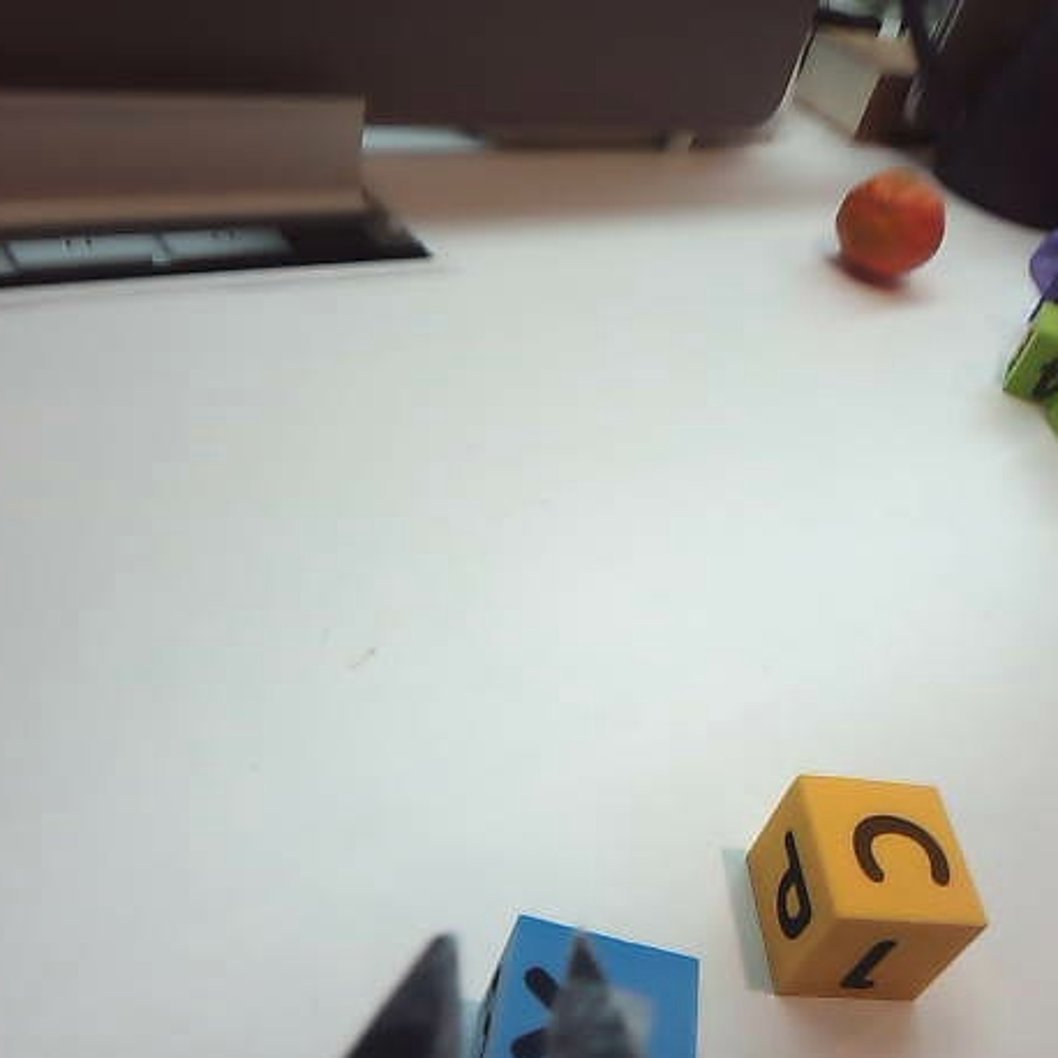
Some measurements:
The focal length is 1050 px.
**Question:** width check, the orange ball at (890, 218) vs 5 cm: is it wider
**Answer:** yes

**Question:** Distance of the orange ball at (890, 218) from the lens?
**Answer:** Close to 765 mm.

